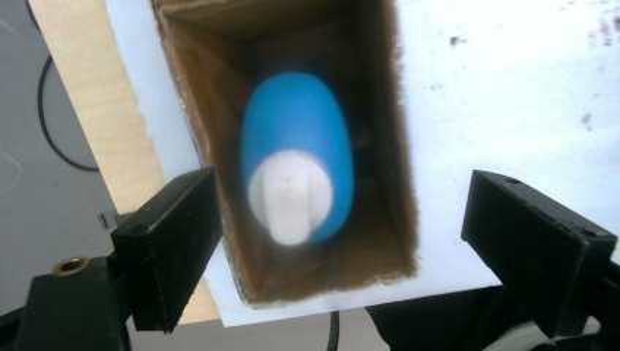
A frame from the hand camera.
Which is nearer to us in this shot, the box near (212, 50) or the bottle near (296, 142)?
the bottle
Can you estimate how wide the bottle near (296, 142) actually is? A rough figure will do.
5 cm
